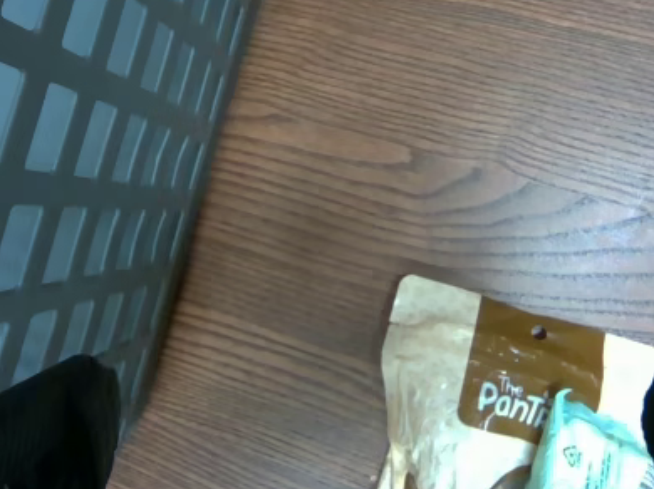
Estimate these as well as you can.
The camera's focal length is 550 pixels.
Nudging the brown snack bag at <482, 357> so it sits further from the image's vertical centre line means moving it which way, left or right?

right

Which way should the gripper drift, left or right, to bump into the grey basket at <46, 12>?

left

